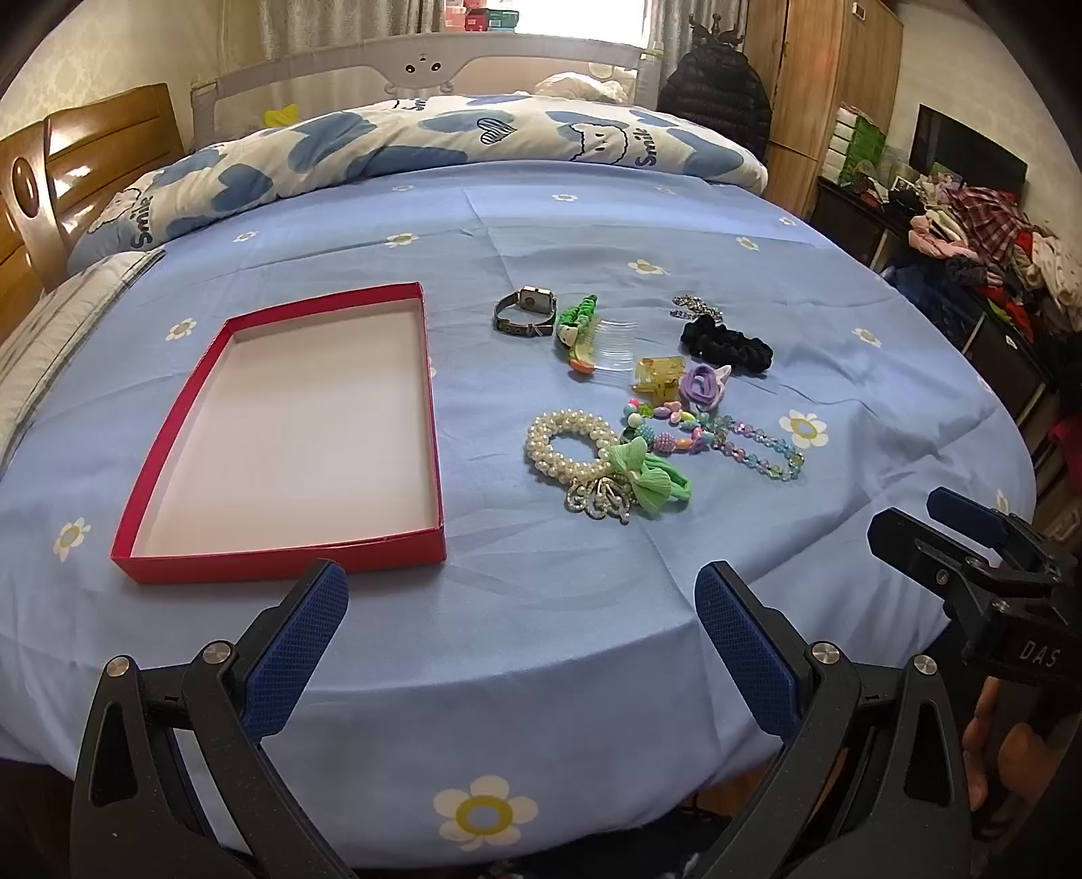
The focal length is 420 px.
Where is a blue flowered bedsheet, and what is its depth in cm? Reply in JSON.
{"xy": [535, 691], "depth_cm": 15.8}
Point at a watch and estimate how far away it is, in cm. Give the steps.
Location: (535, 300)
Edges: (495, 307), (555, 315)
Apparent size = √((555 - 495)² + (315 - 307)²) = 61 px
True size ≈ 5.8 cm
Depth = focal length × true size / apparent size = 420 × 5.8 / 61 = 39.9 cm
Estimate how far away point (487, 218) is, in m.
0.56
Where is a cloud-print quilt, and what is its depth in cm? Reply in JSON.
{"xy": [220, 181], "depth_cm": 59.9}
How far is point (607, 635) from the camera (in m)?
0.17
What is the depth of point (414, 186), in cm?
70.7
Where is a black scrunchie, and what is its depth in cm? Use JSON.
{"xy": [708, 340], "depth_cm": 33.7}
